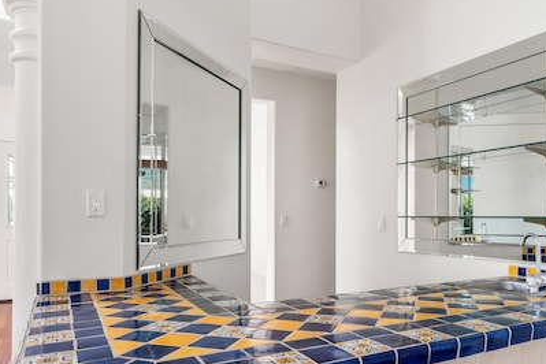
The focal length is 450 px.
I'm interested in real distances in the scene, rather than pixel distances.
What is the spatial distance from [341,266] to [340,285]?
0.16 m

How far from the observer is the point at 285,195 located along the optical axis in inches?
188

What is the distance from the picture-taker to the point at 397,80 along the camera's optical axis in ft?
10.7

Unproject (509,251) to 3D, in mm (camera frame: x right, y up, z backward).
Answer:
(1311, -380, -2364)

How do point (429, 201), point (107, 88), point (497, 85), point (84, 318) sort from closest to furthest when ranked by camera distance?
1. point (84, 318)
2. point (107, 88)
3. point (497, 85)
4. point (429, 201)

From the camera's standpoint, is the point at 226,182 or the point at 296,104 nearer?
the point at 226,182

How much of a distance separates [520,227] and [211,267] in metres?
1.74

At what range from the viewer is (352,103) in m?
3.70

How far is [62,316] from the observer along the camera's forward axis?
1496 millimetres

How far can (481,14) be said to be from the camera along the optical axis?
2624 millimetres

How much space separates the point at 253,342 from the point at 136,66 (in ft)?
4.84

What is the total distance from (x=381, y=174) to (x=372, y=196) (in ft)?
0.61

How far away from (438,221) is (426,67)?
1023mm

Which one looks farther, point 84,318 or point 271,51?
point 271,51

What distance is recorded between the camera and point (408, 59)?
3152 mm

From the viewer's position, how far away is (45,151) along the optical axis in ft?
6.35

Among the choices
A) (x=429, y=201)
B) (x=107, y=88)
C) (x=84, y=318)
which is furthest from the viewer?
(x=429, y=201)

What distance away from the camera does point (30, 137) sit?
204 centimetres

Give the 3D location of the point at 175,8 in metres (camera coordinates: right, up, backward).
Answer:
(-0.47, 0.86, -2.43)

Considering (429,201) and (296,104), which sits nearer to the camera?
(429,201)

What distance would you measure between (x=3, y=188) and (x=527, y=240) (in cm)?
593

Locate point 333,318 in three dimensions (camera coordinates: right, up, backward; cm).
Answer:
(19, -43, -138)

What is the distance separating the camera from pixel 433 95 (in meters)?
2.95
